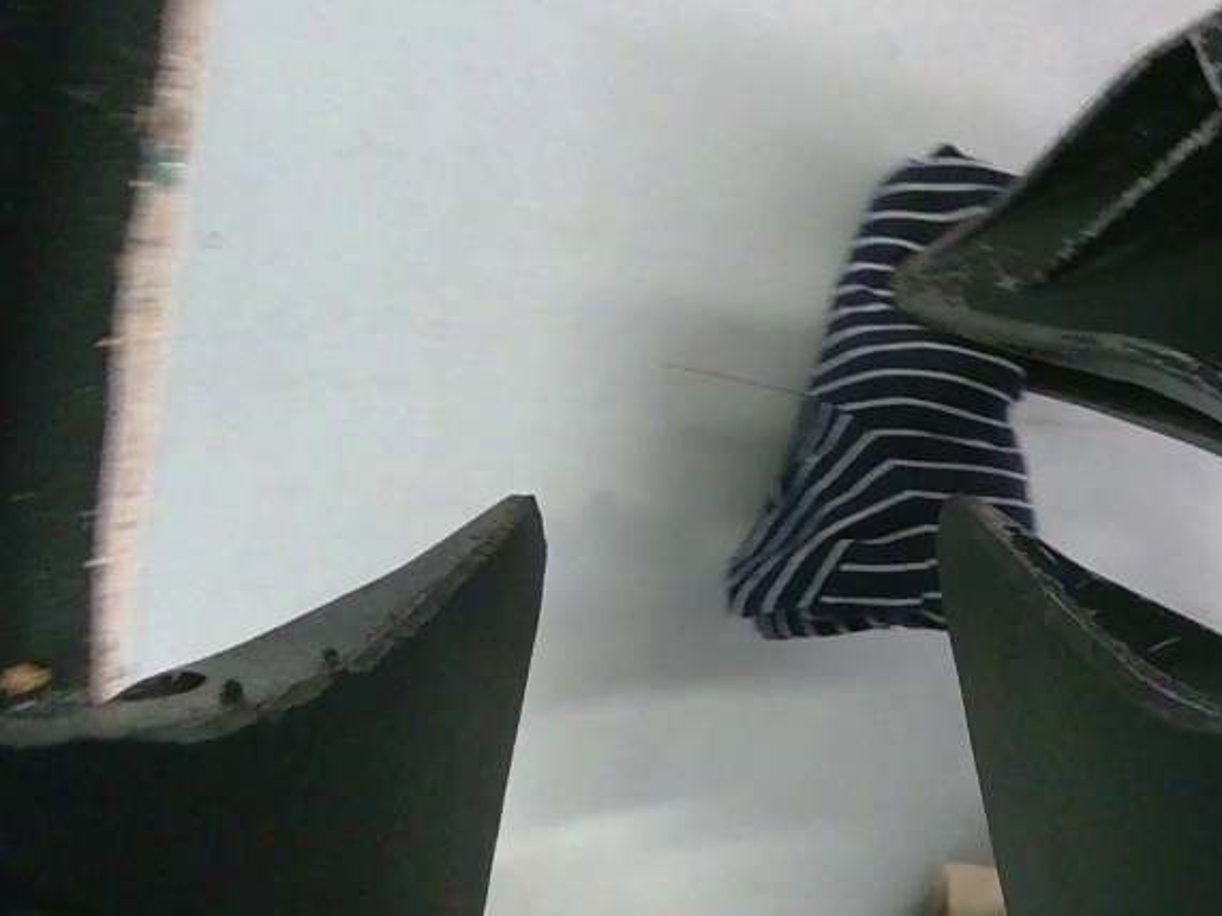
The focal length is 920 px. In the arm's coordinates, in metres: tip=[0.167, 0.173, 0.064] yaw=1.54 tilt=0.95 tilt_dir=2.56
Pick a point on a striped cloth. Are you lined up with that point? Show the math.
Striped cloth: at (904, 435)
Spot straight below the gripper: (595, 465)
Gap right in the picture ≈ 0.052 m
Gap up in the picture ≈ 0.007 m
Picture right, in the arm's axes = (cos(yaw), sin(yaw)) = (cos(1.54), sin(1.54)) = (0.031, 1.000)
Picture up, in the arm's axes = (-sin(yaw), cos(yaw)) = (-1.000, 0.031)
Move = gap right * picture right + gap up * picture up = 0.052 * (0.031, 1.000) + 0.007 * (-1.000, 0.031) = (-0.005, 0.052) m
Goal = tip + move = (0.167, 0.173) + (-0.005, 0.052) = (0.162, 0.225) m
Distance to move = sqrt((-0.005)^2 + 0.052^2) = 0.052 m
Lined up (within 0.02 m)? 0.052 >= 0.02, so no
